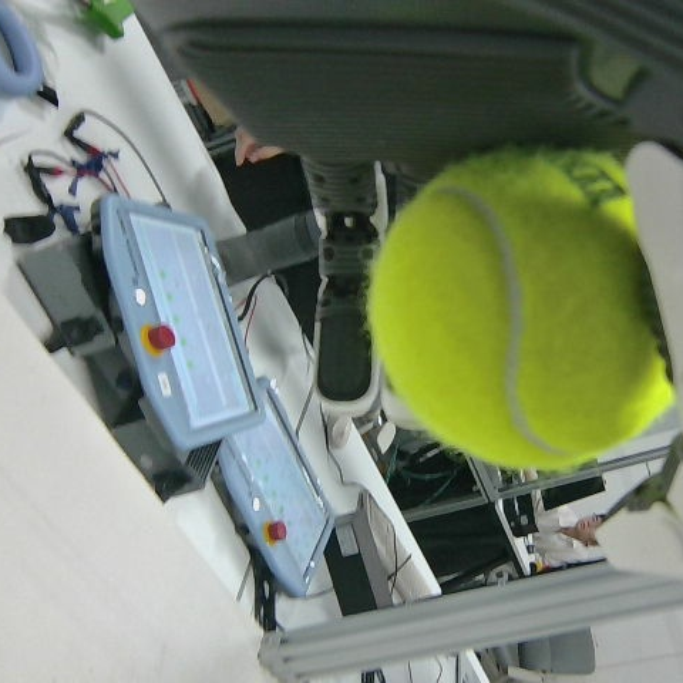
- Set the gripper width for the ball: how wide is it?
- 1.7 inches.
